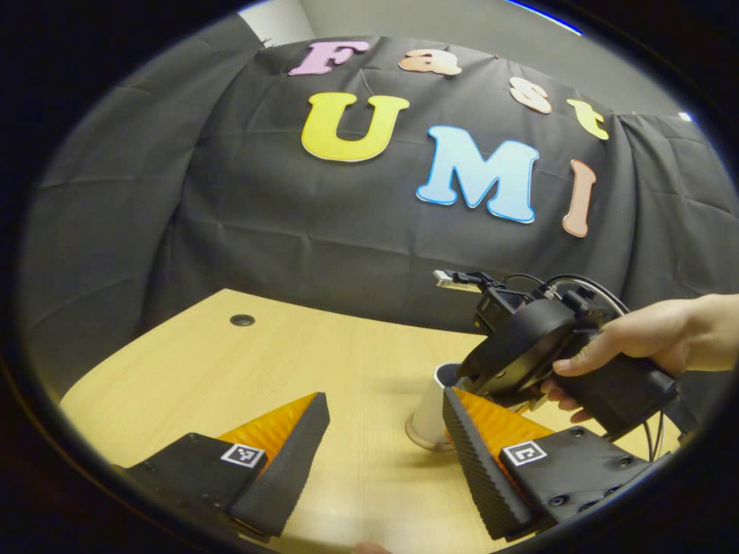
The spot at <239, 174> is more remote from the camera than the spot at <356, 410> by 39.3cm.
The distance between the lens and the spot at <459, 405> is 10.9cm.
A string stretched from the spot at <502, 177> to the spot at <239, 174> would measure 92.6cm.
Checking the spot at <252, 375> against the spot at <502, 177>, the farther from the camera turns out to be the spot at <502, 177>.
Going straight from the spot at <249, 171> to the spot at <252, 375> covers 74.5cm.
From the spot at <459, 405> to the spot at <356, 410> it is 28.4cm.
The spot at <249, 171> sits 72.4cm from the camera.
